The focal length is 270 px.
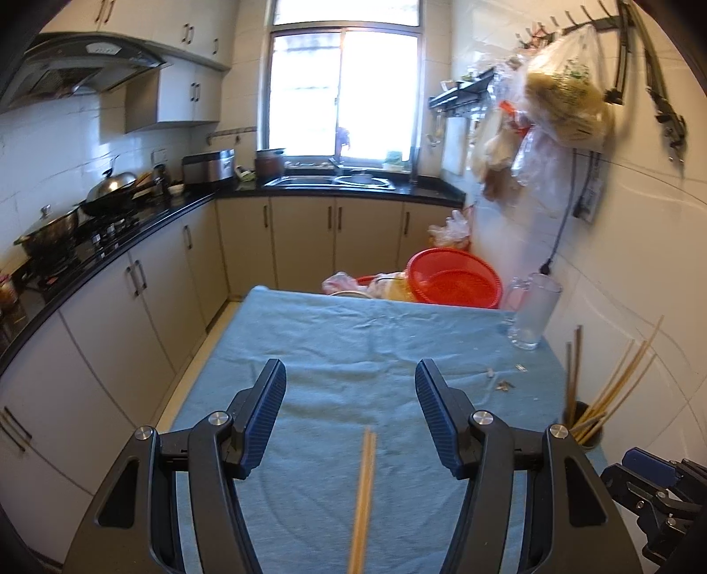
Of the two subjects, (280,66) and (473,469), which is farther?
(280,66)

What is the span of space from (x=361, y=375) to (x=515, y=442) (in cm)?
37.5

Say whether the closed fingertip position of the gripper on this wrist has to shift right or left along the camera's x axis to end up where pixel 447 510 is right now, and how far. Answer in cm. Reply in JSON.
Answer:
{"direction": "right", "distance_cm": 11.7}

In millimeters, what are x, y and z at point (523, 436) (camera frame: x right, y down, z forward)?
(57, 47, 68)

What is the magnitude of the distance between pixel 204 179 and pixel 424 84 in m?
1.58

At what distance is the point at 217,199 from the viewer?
1.40 metres

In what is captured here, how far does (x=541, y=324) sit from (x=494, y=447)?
534 millimetres

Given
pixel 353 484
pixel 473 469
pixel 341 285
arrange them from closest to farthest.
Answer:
pixel 473 469
pixel 353 484
pixel 341 285

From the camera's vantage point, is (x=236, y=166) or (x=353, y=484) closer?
(x=353, y=484)

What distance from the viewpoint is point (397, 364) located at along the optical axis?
0.45 metres

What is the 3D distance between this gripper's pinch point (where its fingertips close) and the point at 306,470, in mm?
245

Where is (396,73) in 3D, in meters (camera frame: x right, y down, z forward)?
(0.324, -1.587, 1.451)

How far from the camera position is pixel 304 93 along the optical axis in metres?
1.59

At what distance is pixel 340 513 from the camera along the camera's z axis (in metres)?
0.24

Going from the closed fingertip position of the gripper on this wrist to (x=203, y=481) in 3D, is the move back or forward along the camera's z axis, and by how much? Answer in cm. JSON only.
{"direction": "back", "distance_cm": 8.2}

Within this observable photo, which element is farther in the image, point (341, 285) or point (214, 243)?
point (214, 243)

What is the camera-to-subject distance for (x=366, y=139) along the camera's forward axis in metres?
1.75

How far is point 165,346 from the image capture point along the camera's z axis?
1043mm

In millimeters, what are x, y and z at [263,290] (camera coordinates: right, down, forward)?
(-207, -9, 620)

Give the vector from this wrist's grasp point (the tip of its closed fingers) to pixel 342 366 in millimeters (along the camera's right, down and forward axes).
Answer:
(-14, 86, 312)

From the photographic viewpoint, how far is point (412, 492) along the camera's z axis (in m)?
0.26

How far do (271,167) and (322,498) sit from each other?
1.81m

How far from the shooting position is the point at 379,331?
0.52m

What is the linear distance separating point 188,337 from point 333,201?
107.7cm

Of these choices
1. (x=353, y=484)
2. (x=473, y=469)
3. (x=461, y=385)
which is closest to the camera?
(x=473, y=469)

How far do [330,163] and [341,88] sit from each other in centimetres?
60.8

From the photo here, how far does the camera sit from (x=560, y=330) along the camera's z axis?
22.84 inches
